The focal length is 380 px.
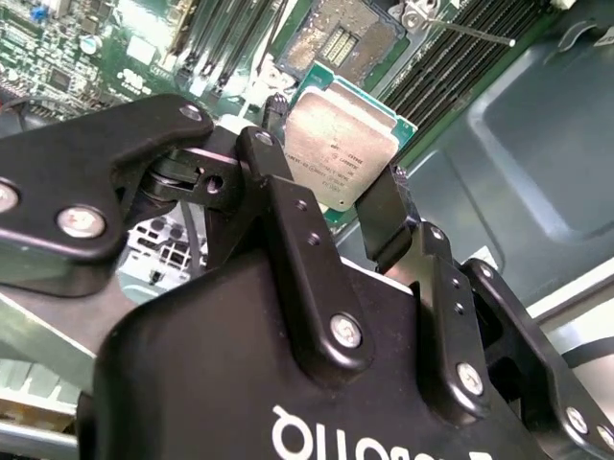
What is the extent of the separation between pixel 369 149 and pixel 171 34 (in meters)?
0.148

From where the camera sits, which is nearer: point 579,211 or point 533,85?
point 579,211

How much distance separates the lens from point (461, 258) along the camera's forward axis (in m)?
0.195

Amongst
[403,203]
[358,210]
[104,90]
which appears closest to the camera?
[403,203]

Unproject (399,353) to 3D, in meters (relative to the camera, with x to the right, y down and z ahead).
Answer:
(0.020, 0.027, 0.081)

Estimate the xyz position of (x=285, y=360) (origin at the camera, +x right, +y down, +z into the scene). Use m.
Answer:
(-0.003, 0.023, 0.066)

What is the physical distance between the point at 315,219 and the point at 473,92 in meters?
0.198

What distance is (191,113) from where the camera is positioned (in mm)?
107

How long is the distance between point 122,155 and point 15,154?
0.061ft

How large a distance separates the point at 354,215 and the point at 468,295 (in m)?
0.205

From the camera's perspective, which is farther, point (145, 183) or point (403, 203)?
point (403, 203)

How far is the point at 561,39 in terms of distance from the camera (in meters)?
0.204

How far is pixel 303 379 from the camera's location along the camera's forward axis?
0.065m

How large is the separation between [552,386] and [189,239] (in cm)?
21.3

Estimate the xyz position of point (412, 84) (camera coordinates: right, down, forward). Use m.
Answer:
(0.066, -0.089, 0.233)

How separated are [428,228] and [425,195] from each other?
0.123 metres

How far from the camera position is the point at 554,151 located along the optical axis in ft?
0.592

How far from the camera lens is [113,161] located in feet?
0.251

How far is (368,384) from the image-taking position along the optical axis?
0.070 m

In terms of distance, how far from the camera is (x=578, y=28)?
195mm

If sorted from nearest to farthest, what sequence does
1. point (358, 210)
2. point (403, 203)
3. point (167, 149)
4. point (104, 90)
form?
point (167, 149), point (403, 203), point (358, 210), point (104, 90)

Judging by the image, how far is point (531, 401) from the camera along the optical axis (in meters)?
0.094
